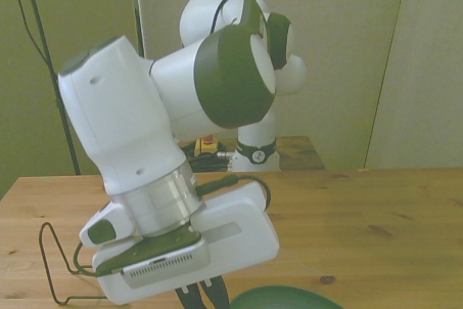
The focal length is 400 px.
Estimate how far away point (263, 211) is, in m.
0.41
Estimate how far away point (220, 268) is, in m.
0.42
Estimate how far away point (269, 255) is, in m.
0.40
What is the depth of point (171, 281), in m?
0.43
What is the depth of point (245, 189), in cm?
39.6
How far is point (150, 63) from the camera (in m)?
0.43
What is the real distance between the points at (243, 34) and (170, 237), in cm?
20.9
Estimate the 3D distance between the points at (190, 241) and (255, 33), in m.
0.22
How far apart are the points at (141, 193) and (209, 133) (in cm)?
11.0
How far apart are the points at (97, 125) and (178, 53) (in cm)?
12.6
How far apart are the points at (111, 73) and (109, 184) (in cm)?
10.3
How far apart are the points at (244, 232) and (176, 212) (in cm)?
7.3
